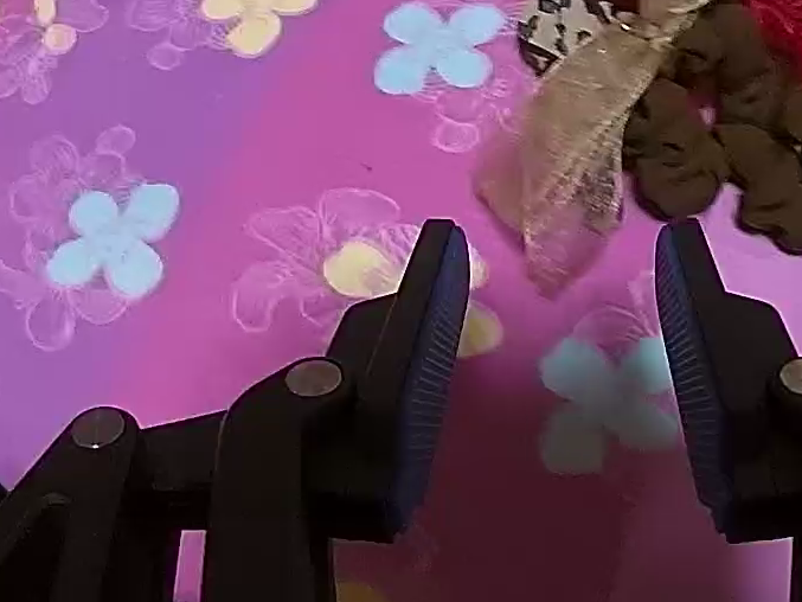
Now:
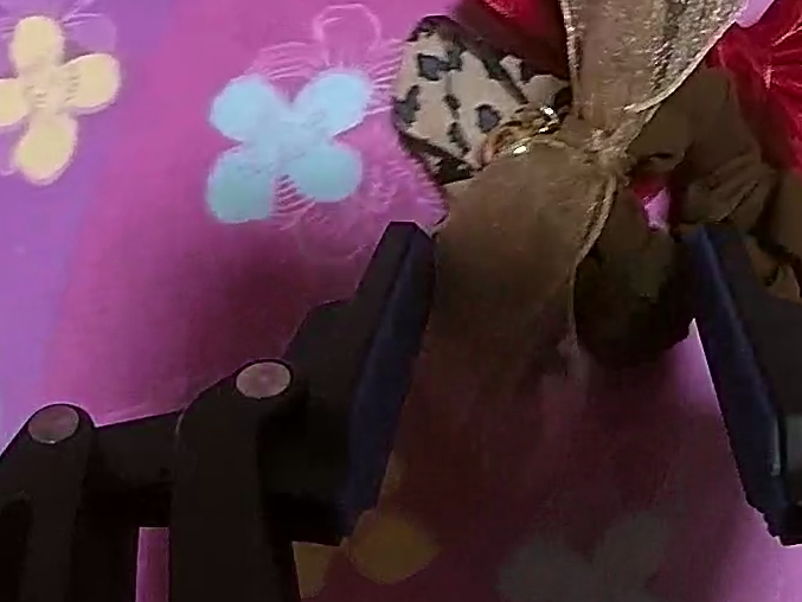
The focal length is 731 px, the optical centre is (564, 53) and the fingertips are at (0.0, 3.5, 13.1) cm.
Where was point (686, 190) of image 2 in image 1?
[721, 98]
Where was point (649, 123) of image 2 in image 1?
[689, 28]
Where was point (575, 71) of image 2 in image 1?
out of view
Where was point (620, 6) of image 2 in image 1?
out of view
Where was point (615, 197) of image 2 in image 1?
[660, 70]
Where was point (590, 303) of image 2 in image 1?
[636, 146]
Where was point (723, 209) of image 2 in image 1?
[746, 108]
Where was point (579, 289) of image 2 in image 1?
[628, 135]
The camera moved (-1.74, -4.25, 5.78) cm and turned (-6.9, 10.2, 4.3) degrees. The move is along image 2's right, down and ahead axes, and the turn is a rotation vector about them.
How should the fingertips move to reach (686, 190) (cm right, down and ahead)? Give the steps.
Match in image 1: (721, 98)
Lens distortion: small
Corrected for the turn = (721, 98) rotated by (6.9, -10.2, -4.3) degrees = (588, 3)
Disparity in y = 3 − 190 = -187 px
Pixels from centre = 3 − 53 = -50 px
Depth = (focal length × move down − pixels from centre × move ahead) / disparity = (731 × (-4.25) − (-50) × 5.78) / (-187) = (-3106.75 − (-289)) / (-187) = -2817.75 / (-187) = 15.1 cm
Right of the camera = (x − centre x) × depth / focal length = (686 − 564) × 15.1 / 731 = 2.5 cm
Down from the camera = (y − centre y) × depth / focal length = (190 − 53) × 15.1 / 731 = 2.8 cm
From the fingertips = (right, down, depth) − fingertips = (2.5, 2.8, 15.1) − (0.0, 3.5, 13.1) = (2.5, -0.7, 2.0) cm
Between the fingers? no
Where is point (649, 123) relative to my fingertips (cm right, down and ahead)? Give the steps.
Match in image 1: (689, 28)
Lens distortion: small
Corrected for the turn = (689, 28) rotated by (6.9, -10.2, -4.3) degrees = (553, -65)
Disparity in y = -65 − 123 = -188 px
Pixels from centre = -65 − 53 = -118 px
Depth = (focal length × move down − pixels from centre × move ahead) / disparity = (731 × (-4.25) − (-118) × 5.78) / (-188) = (-3106.75 − (-682.04)) / (-188) = -2424.71 / (-188) = 12.9 cm
Right of the camera = (x − centre x) × depth / focal length = (649 − 564) × 12.9 / 731 = 1.5 cm
Down from the camera = (y − centre y) × depth / focal length = (123 − 53) × 12.9 / 731 = 1.2 cm
From the fingertips = (right, down, depth) − fingertips = (1.5, 1.2, 12.9) − (0.0, 3.5, 13.1) = (1.5, -2.3, -0.2) cm
Between the fingers? no
